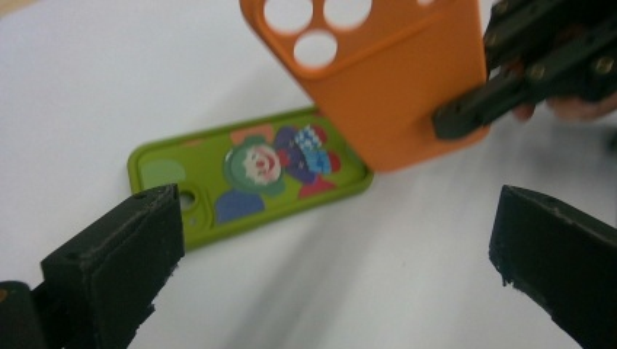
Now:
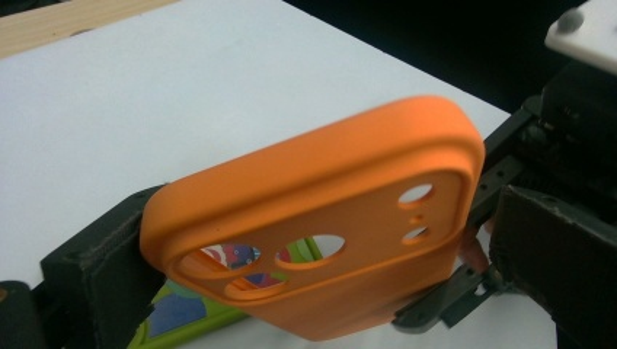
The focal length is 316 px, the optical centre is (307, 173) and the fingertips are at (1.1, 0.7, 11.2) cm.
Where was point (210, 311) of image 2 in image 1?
[268, 206]
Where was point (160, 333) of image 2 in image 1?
[228, 220]
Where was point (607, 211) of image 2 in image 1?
out of view
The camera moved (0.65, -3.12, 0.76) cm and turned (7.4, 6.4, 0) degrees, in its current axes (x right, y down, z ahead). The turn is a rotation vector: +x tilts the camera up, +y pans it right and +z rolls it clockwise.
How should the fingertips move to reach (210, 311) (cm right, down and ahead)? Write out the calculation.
Same point in image 1: (268, 206)
Lens distortion: small
Corrected for the turn = (268, 206) rotated by (-7.4, -6.4, 0) degrees = (230, 249)
Parallax in y = 249 - 311 = -62 px
Pixels from centre = 249 - 173 = 76 px
Depth = (focal length * move down - pixels from centre * move ahead) / parallax = (316 * (-3.12) - 76 * 0.76) / (-62) = (-985.92 - 57.76) / (-62) = -1043.68 / (-62) = 16.8 cm
Right of the camera = (x - centre x) * depth / focal length = (210 - 307) * 16.8 / 316 = -5.2 cm
Down from the camera = (y - centre y) * depth / focal length = (311 - 173) * 16.8 / 316 = 7.3 cm
Offset = (right, down, depth) - fingertips = (-5.2, 7.3, 16.8) - (1.1, 0.7, 11.2) = (-6.3, 6.6, 5.6) cm
Would closing now pinch that exact spot? no
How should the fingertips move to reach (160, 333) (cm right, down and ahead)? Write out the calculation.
Same point in image 1: (228, 220)
Lens distortion: small
Corrected for the turn = (228, 220) rotated by (-7.4, -6.4, 0) degrees = (186, 265)
Parallax in y = 265 - 333 = -68 px
Pixels from centre = 265 - 173 = 92 px
Depth = (focal length * move down - pixels from centre * move ahead) / parallax = (316 * (-3.12) - 92 * 0.76) / (-68) = (-985.92 - 69.92) / (-68) = -1055.84 / (-68) = 15.5 cm
Right of the camera = (x - centre x) * depth / focal length = (160 - 307) * 15.5 / 316 = -7.2 cm
Down from the camera = (y - centre y) * depth / focal length = (333 - 173) * 15.5 / 316 = 7.8 cm
Offset = (right, down, depth) - fingertips = (-7.2, 7.8, 15.5) - (1.1, 0.7, 11.2) = (-8.3, 7.1, 4.3) cm
Would closing now pinch that exact spot? no
